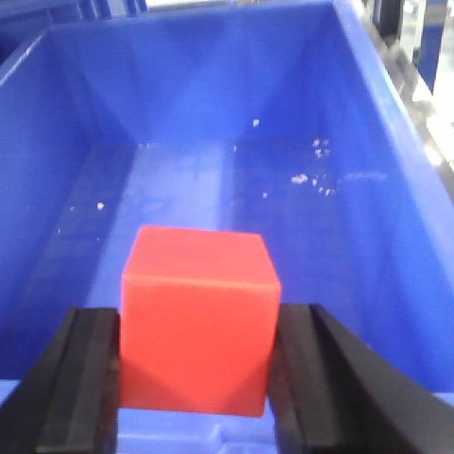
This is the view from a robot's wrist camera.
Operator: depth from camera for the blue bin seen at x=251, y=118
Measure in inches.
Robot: 23.5
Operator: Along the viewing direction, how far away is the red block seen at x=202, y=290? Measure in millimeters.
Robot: 100
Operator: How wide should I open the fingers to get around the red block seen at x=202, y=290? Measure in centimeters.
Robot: 3.4
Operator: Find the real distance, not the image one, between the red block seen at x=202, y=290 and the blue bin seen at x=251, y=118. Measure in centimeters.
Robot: 52.0
